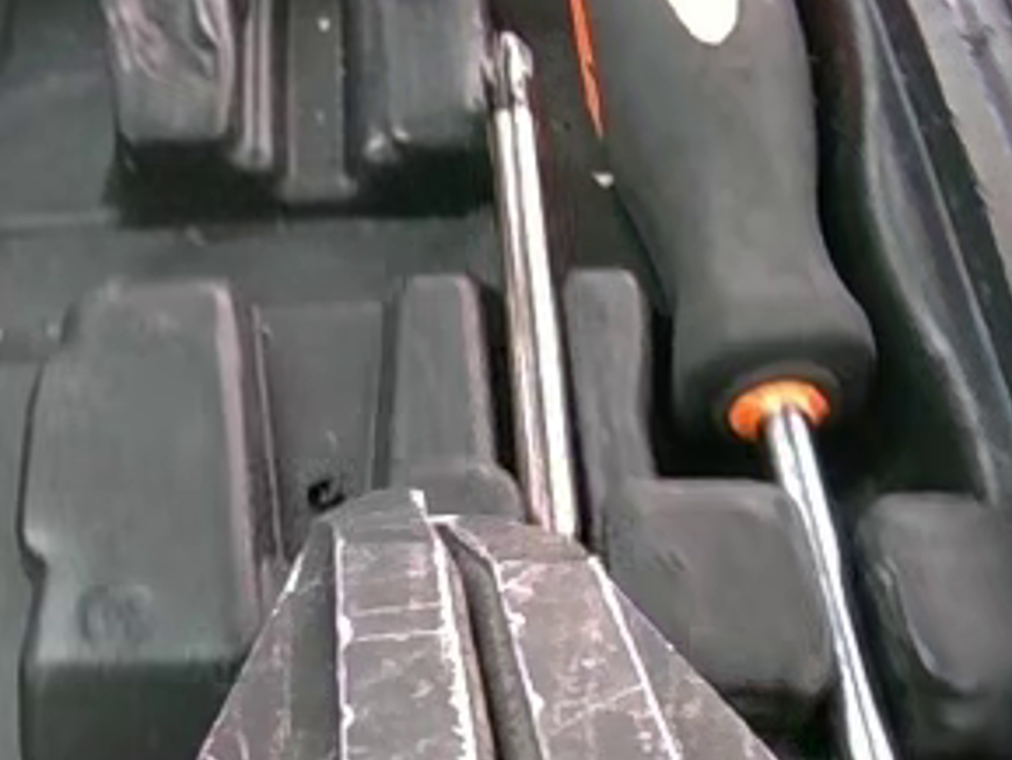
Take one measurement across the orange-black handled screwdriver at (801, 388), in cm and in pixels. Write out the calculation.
True size: about 1.8 cm
Opposite edges: (680, 416), (871, 373)
Size in pixels = sqrt((871 - 680)^2 + (416 - 373)^2) = 196 px
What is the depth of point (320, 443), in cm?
13.5
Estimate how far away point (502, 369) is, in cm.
13.6
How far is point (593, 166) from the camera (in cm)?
15.6
